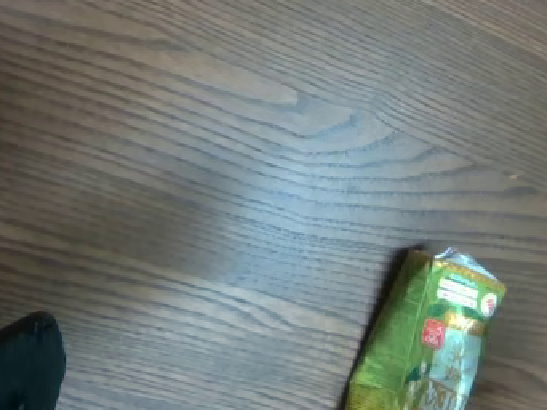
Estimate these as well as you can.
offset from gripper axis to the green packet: right: 0.052m; down: 0.173m
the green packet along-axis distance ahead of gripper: 0.146m
